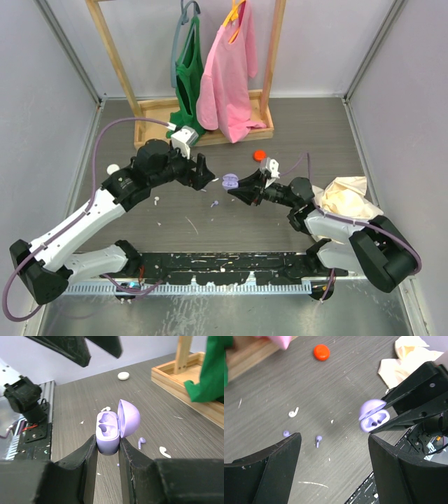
> how far is it the lavender charging case at column 107, row 431 to the surface at column 54, row 430
(A) 37 cm
(B) 69 cm
A
> Going by depth from the camera, is the lavender charging case at column 107, row 431 the nearer one relative to the surface at column 162, row 387?
(A) Yes
(B) No
A
> Which one's further back, the surface at column 222, row 402 or the surface at column 107, row 425?
(A) the surface at column 222, row 402
(B) the surface at column 107, row 425
A
> Who is nearer to the camera, the surface at column 54, row 430 or the lid at column 129, row 418?
(A) the lid at column 129, row 418
(B) the surface at column 54, row 430
A
> Give an estimate of the distance between the surface at column 195, row 434 and the lid at column 129, row 418.
(A) 4 cm
(B) 8 cm
(C) 31 cm
(D) 15 cm
C
